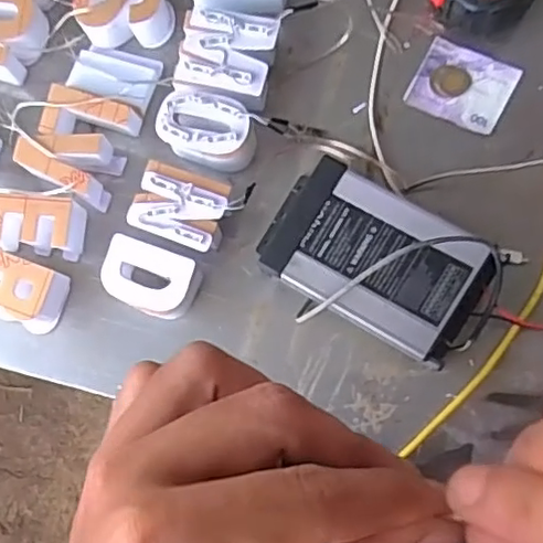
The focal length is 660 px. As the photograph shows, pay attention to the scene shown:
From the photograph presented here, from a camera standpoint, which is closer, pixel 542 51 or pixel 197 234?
pixel 197 234

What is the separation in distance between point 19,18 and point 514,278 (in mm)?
532

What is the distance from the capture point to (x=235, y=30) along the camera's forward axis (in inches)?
24.57

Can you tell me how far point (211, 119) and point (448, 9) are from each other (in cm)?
24.4

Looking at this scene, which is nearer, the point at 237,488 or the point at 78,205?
the point at 237,488

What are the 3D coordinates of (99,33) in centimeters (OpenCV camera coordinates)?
(-17.5, -24.0, 67.2)

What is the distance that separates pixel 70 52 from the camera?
2.227ft

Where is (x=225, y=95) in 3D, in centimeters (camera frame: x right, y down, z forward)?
(-4.4, -15.9, 61.4)

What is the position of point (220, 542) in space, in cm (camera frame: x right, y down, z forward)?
(-1.2, 6.2, 14.4)

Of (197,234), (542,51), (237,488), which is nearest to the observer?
(237,488)

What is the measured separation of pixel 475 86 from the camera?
65.3 cm

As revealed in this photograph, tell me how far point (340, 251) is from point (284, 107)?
167 millimetres

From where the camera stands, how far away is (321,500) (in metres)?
0.157

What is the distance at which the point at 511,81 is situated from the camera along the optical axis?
65.0 cm

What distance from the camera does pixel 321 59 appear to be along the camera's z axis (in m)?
0.659

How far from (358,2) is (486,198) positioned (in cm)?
21.7

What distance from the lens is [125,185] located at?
67.4 cm

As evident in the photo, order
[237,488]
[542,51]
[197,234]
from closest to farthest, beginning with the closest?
[237,488], [197,234], [542,51]

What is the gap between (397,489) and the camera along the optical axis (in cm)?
16.8

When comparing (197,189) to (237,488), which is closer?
(237,488)

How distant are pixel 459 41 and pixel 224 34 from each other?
218 millimetres

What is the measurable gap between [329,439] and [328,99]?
524 mm

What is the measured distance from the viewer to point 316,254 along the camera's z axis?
1.894ft
